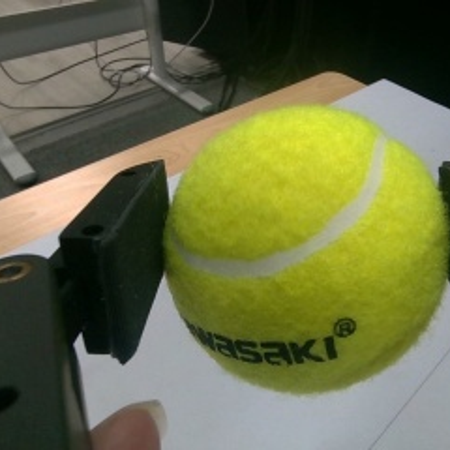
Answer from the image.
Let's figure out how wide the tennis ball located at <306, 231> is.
About 5.6 cm
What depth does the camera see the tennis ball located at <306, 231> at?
About 6.5 cm
